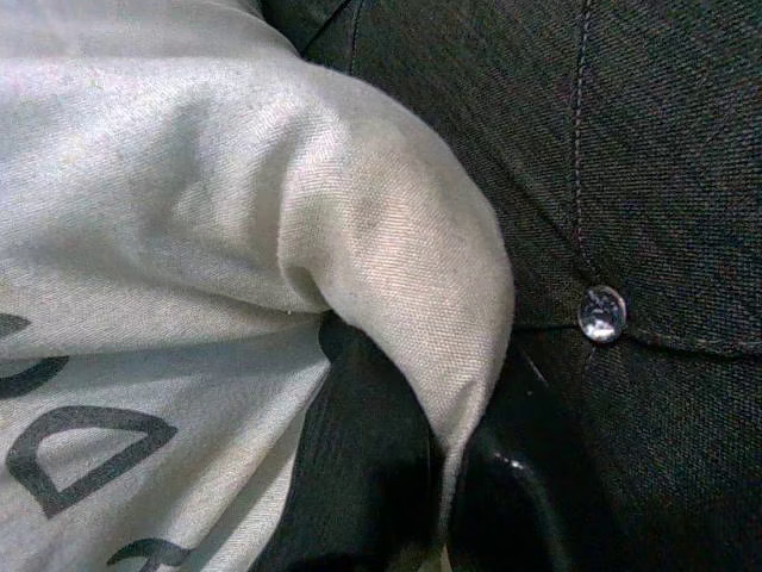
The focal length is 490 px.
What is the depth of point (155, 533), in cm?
8.7
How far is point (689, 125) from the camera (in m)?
0.089
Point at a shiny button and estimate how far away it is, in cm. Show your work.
Location: (600, 315)
Edge pixels: (602, 285), (602, 343)
Apparent size = 343 - 285 = 58 px
Actual size ≈ 1.4 cm
Depth = focal length × actual size / apparent size = 490 × 1.4 / 58 = 11.8 cm
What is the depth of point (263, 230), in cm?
7.0
